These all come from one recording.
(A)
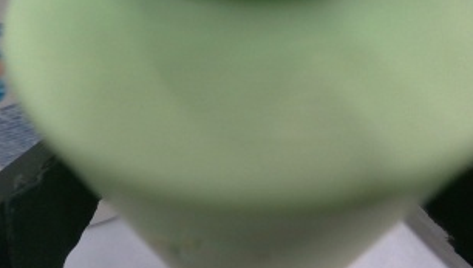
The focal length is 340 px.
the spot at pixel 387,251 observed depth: 20.1 cm
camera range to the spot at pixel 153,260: 20.3 cm
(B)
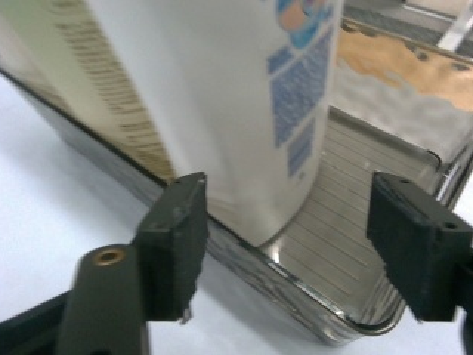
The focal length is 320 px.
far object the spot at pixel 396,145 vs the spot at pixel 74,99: the spot at pixel 396,145
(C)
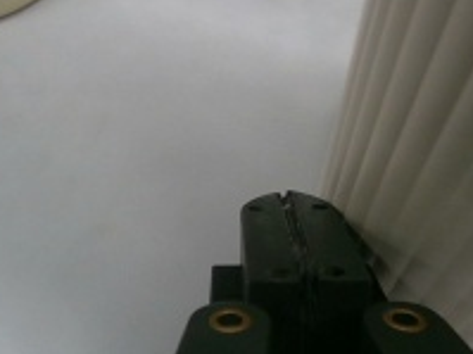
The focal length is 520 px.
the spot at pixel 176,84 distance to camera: 17.0 cm
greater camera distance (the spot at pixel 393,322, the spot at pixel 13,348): the spot at pixel 13,348
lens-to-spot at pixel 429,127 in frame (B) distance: 20.7 cm
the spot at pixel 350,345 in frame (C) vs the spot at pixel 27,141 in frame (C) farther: the spot at pixel 27,141 in frame (C)
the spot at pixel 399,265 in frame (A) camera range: 19.6 cm
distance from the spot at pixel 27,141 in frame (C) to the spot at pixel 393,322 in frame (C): 12.4 cm
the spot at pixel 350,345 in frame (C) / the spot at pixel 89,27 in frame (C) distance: 15.1 cm
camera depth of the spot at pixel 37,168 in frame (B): 25.7 cm
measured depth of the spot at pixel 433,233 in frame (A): 20.5 cm
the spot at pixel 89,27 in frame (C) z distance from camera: 18.6 cm
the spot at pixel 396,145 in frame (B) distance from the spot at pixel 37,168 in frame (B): 27.2 cm
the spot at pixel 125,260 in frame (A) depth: 20.6 cm
